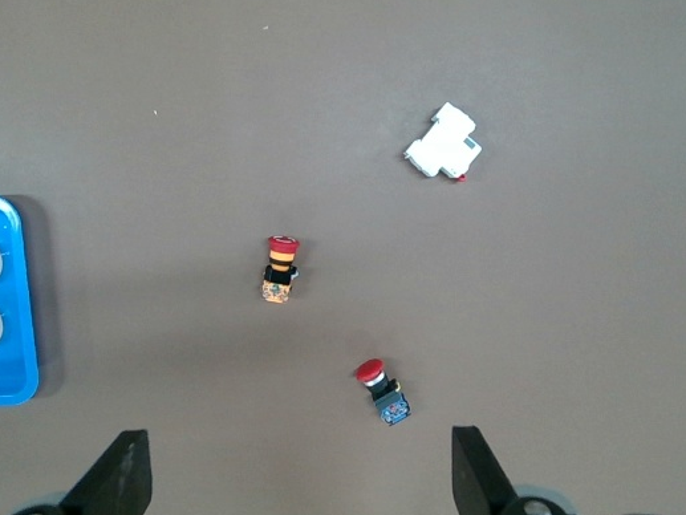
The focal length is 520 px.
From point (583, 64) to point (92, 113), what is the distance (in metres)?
0.59

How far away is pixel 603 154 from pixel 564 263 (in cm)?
14.0

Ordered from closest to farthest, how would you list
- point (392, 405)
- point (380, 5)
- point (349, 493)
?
point (380, 5), point (392, 405), point (349, 493)

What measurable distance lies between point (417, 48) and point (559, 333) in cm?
39.6

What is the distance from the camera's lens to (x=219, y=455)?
68.1 centimetres

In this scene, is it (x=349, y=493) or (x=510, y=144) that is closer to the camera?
(x=510, y=144)

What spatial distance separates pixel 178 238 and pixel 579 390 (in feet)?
1.80

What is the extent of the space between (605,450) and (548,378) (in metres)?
0.13

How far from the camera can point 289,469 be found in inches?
26.92

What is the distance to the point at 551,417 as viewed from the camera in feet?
2.21

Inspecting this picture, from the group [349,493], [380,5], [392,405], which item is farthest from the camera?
[349,493]

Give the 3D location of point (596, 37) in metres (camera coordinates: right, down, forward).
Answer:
(0.300, -0.260, 0.603)

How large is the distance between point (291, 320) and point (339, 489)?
0.24 metres

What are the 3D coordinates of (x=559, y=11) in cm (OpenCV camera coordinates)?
(25.4, -29.0, 59.9)

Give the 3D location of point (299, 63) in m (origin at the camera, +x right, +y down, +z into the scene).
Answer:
(-0.052, -0.232, 0.608)

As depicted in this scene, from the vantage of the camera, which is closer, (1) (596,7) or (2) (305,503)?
(1) (596,7)

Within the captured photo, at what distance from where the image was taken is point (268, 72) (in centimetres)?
60.9

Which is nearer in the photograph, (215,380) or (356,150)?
(356,150)

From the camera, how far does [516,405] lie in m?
0.67

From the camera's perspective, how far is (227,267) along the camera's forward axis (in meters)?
0.64

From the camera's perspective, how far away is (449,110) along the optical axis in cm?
58.4

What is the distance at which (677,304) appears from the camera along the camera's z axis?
650mm

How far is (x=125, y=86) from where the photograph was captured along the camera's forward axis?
24.06 inches
